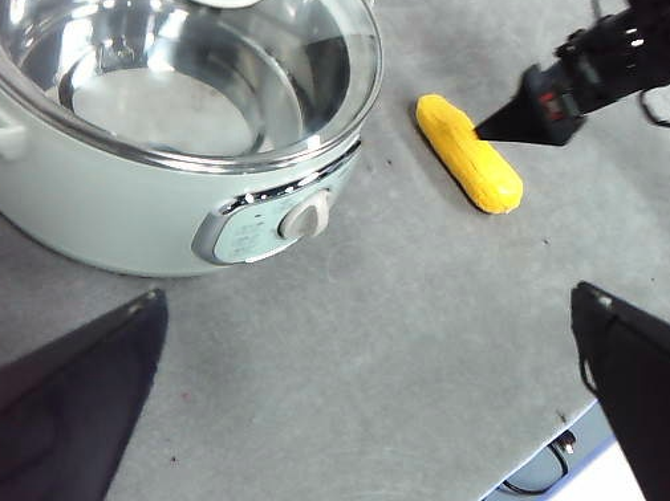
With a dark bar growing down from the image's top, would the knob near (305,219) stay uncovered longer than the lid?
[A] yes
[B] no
[A]

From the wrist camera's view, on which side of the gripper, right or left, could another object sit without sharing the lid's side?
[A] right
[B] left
[A]

